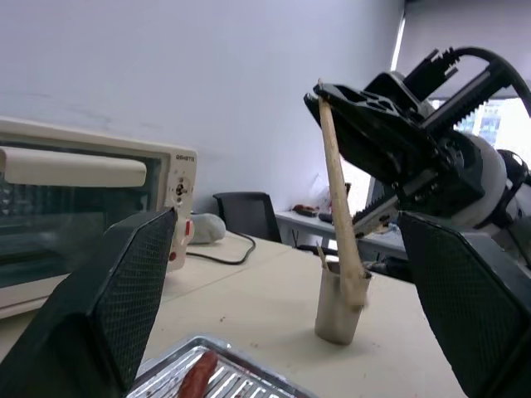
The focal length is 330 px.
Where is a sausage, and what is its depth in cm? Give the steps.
Position in the image: (194, 385)
Opposite edges: (189, 371), (208, 380)
Span in the image = sqrt((208 - 189)^2 + (380 - 371)^2) = 21 px
True span ≈ 1.9 cm
Distance from the camera = focal length * true span / span in the image = 330 * 1.9 / 21 = 29.9 cm
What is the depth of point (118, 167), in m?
0.347
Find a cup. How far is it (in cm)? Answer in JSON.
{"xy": [336, 321], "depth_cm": 39.6}
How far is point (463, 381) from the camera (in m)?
0.070
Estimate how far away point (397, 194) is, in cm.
20.2
